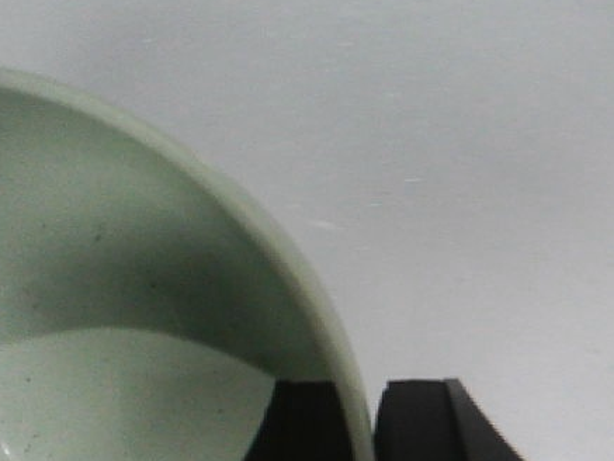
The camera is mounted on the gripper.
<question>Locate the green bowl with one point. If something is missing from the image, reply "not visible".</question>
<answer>(79, 346)</answer>
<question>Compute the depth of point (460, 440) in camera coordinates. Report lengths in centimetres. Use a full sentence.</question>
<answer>The range from the camera to point (460, 440) is 10.0 cm.</answer>
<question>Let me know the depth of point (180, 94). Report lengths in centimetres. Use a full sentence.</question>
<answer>The depth of point (180, 94) is 27.4 cm.</answer>
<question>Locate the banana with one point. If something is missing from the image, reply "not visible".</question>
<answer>not visible</answer>
